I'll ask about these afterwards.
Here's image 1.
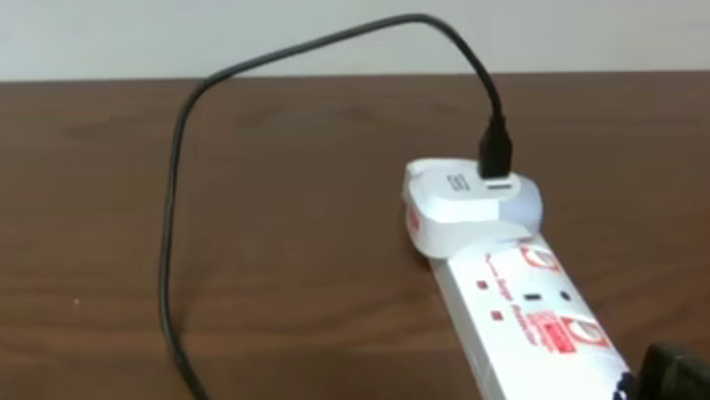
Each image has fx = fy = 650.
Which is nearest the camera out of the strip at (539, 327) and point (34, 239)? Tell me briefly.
It's the strip at (539, 327).

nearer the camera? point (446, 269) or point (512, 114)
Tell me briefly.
The closer one is point (446, 269).

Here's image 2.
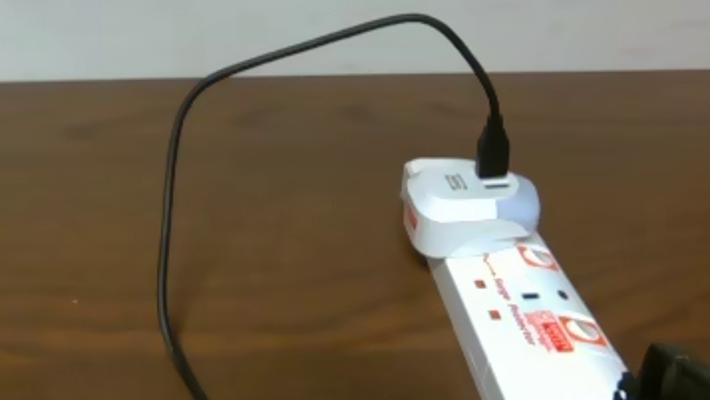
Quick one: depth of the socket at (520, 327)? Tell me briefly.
It's about 0.309 m away.

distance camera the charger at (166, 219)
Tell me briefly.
Roughly 0.364 m.

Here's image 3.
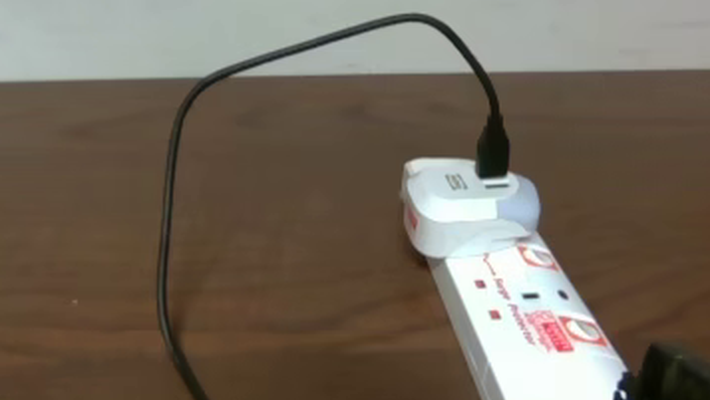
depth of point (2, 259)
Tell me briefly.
About 0.362 m.

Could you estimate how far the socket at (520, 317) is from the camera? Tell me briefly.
Somewhere near 0.313 m.

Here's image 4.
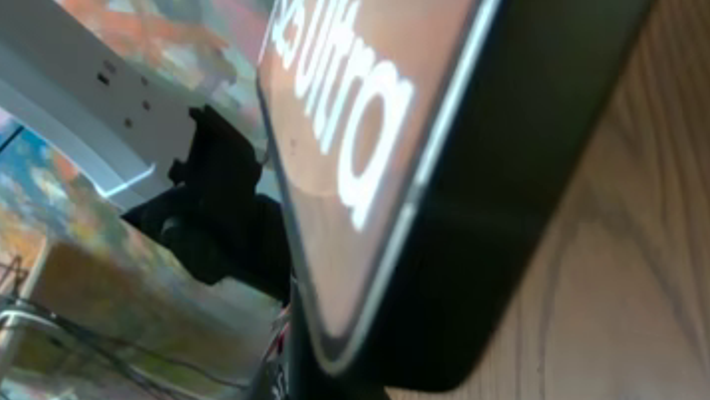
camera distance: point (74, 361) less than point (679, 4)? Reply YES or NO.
NO

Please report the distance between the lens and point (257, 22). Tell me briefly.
Depth: 1.016 m.

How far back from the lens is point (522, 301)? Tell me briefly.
Looks like 0.351 m.

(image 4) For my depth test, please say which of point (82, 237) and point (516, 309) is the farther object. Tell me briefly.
Point (82, 237) is further away.

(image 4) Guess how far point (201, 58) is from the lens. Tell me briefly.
I'd estimate 1.079 m.

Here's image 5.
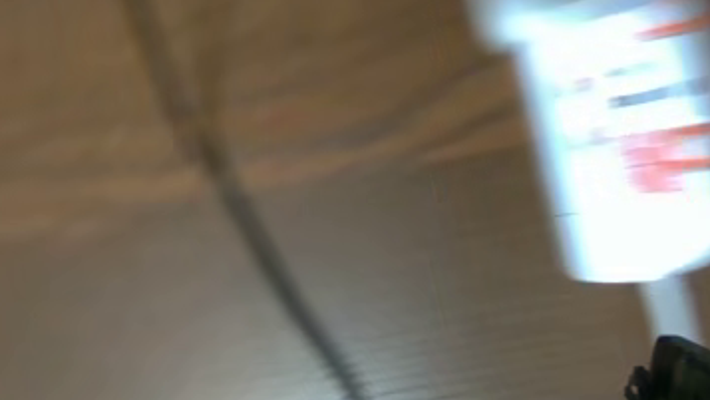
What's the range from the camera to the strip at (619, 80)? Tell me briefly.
It's about 0.265 m away.

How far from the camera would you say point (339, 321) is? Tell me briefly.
Its depth is about 0.310 m.

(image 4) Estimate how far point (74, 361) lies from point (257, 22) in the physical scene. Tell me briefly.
I get 1.582 m.

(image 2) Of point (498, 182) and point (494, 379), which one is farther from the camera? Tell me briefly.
Probably point (498, 182).

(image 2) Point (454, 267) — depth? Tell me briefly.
I'd say 0.345 m.

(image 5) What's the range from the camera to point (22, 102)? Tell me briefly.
Around 0.324 m.

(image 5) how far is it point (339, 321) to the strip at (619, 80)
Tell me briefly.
~0.160 m

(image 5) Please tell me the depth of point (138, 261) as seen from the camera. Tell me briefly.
About 0.320 m.

